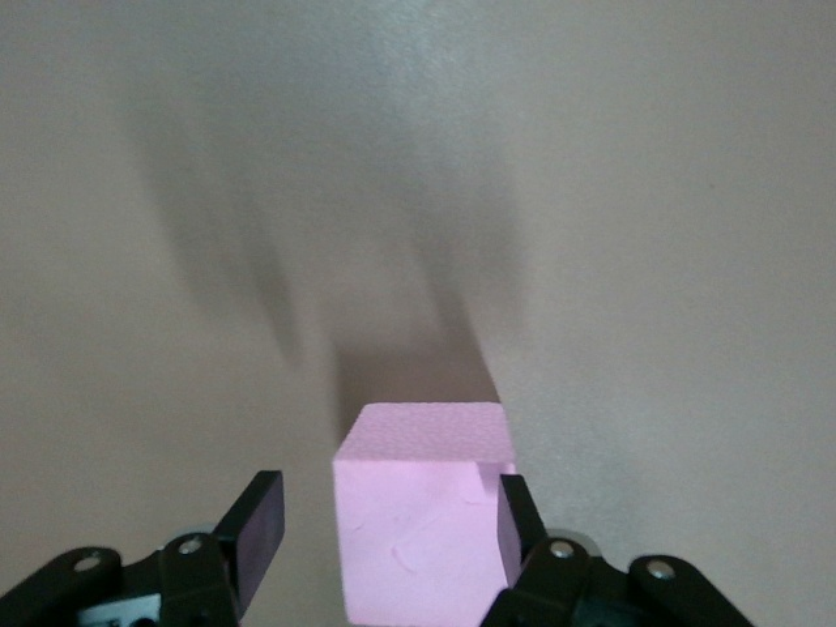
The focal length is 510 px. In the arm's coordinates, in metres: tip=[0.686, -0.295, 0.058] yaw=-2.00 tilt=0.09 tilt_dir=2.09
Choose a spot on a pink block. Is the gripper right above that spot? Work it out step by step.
Pink block: at (422, 508)
Going straight down, the gripper lands at: (393, 495)
Offset right in the picture ≈ 0.010 m
Offset up in the picture ≈ -0.005 m
Picture right, in the arm's axes = (cos(yaw), sin(yaw)) = (cos(-2.00), sin(-2.00)) = (-0.416, -0.909)
Picture up, in the arm's axes = (-sin(yaw), cos(yaw)) = (0.909, -0.416)
Move = offset right * picture right + offset up * picture up = 0.010 * (-0.416, -0.909) + (-0.005) * (0.909, -0.416) = (-0.009, -0.007) m
New position = tip + move = (0.686, -0.295) + (-0.009, -0.007) = (0.677, -0.302) m
Length of the move = sqrt((-0.009)^2 + (-0.007)^2) = 0.011 m
Lined up (within 0.02 m)? 0.011 < 0.02, so yes
